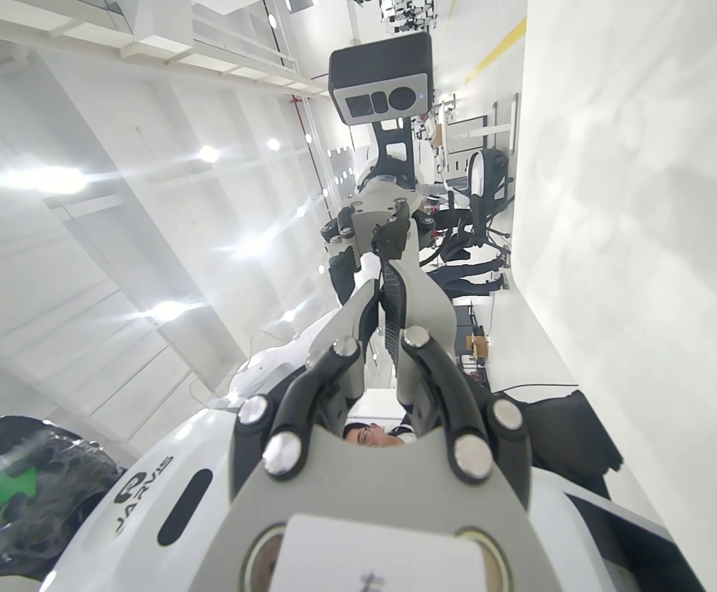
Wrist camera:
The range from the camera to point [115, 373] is 3.49 m.
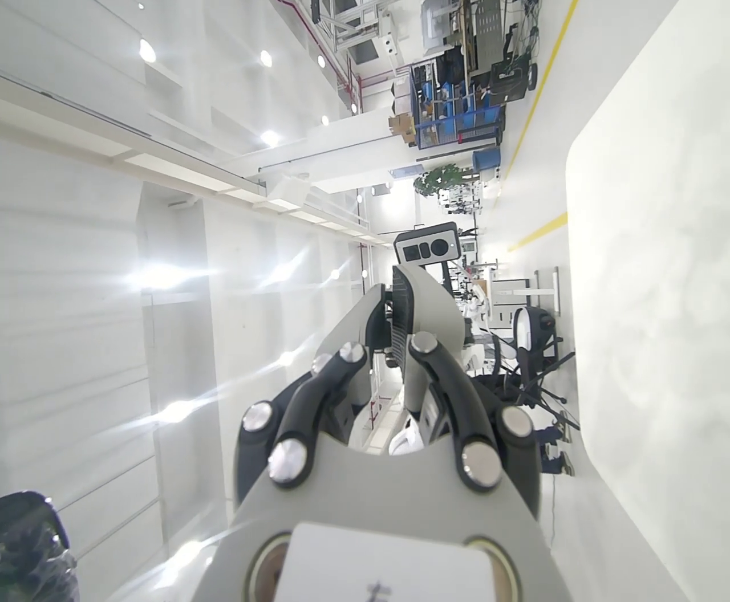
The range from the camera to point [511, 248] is 4.25 m.
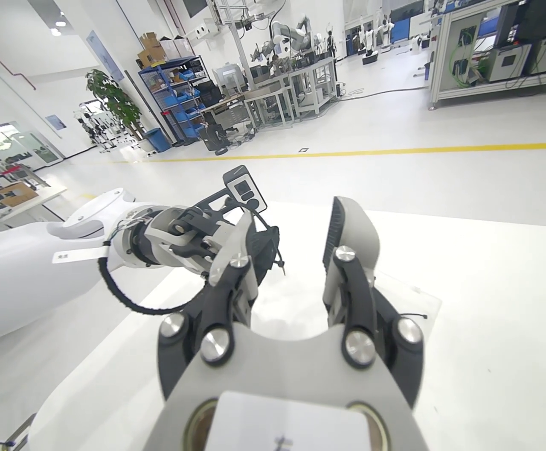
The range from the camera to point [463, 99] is 2.43 m.
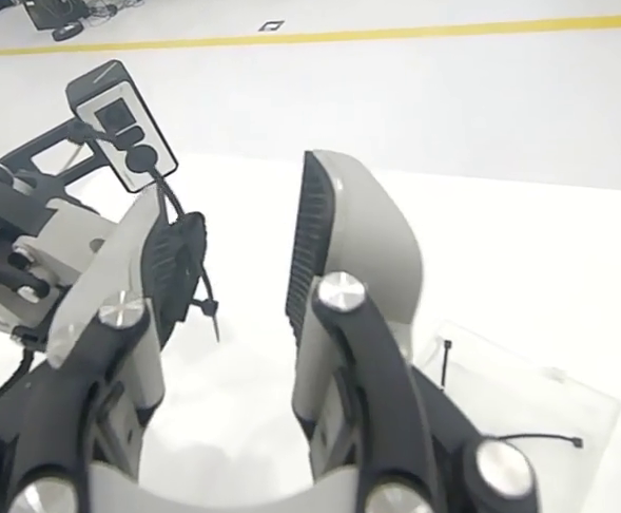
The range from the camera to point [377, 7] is 2.33 m.
